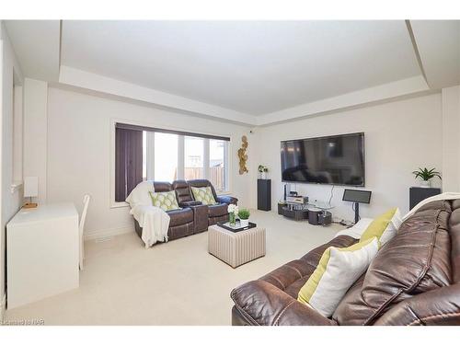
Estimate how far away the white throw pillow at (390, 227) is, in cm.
133.7
